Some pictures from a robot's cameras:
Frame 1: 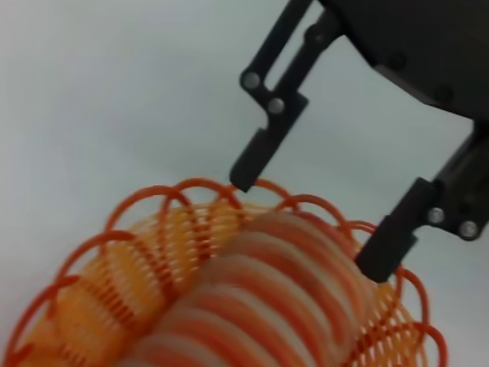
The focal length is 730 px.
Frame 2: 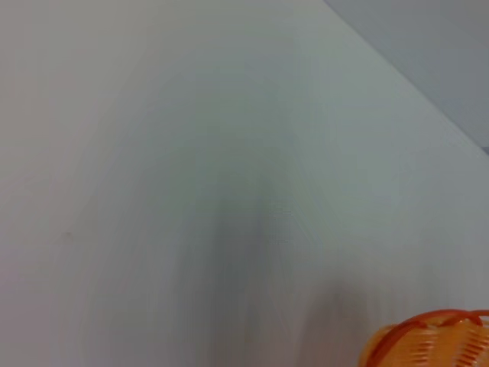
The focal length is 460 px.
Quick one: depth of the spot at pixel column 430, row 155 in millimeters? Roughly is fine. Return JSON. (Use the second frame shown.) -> {"answer_mm": 384}
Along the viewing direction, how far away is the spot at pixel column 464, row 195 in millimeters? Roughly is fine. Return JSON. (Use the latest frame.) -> {"answer_mm": 410}
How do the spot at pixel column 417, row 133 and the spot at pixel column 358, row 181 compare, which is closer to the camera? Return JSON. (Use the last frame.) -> {"answer": "spot at pixel column 358, row 181"}
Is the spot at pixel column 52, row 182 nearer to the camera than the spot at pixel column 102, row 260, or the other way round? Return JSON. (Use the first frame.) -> {"answer": "spot at pixel column 102, row 260"}
